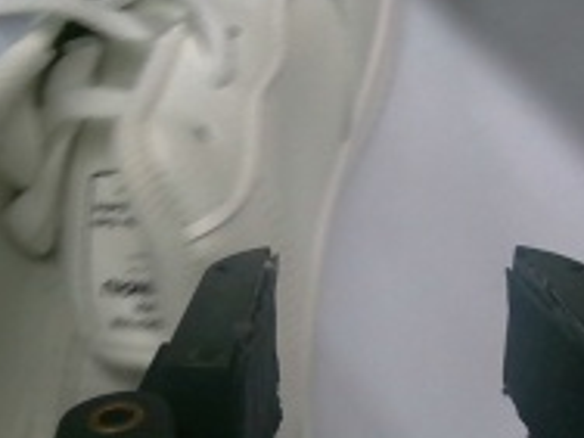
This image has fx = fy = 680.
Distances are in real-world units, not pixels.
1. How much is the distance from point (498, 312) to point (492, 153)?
Roughly 5.1 cm.
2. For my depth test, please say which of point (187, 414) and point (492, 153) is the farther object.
Point (492, 153).
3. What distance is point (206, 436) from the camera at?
Roughly 7.3 cm.
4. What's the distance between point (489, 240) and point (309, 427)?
Roughly 7.6 cm.
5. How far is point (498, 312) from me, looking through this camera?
Roughly 19.0 cm.
